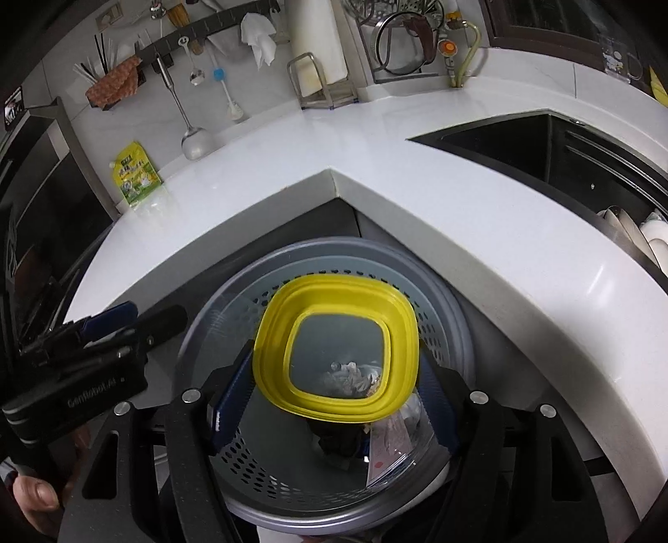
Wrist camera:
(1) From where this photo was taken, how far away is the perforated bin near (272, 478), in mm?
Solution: 195 millimeters.
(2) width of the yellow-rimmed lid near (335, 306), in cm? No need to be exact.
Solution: 7 centimeters.
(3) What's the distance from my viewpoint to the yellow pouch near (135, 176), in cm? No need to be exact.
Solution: 53 centimeters.
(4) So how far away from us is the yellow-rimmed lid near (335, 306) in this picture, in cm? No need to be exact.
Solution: 13 centimeters.
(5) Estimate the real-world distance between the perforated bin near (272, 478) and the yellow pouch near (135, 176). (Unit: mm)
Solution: 804 millimeters.
